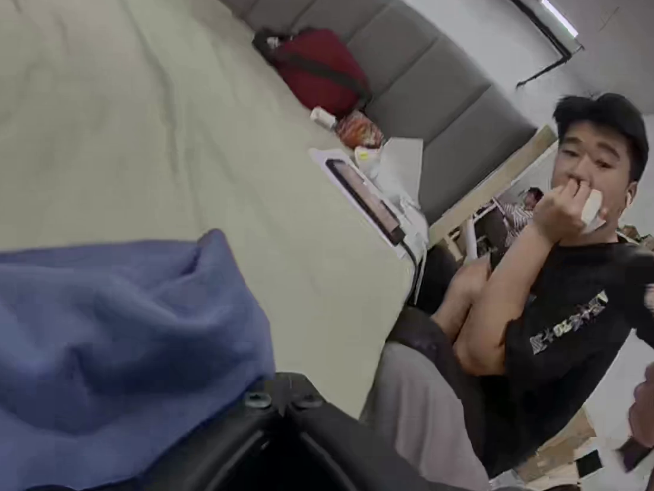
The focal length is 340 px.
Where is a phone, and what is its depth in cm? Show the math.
Location: (344, 172)
Edge pixels: (333, 158), (402, 240)
Span in the image = √((402 − 333)² + (240 − 158)²) = 107 px
Actual span ≈ 16.6 cm
Depth = focal length × actual span / span in the image = 340 × 16.6 / 107 = 52.7 cm
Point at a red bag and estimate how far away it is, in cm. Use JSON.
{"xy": [312, 61], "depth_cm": 68.5}
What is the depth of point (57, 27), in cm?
24.4
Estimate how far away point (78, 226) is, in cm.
14.9
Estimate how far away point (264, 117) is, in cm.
45.0
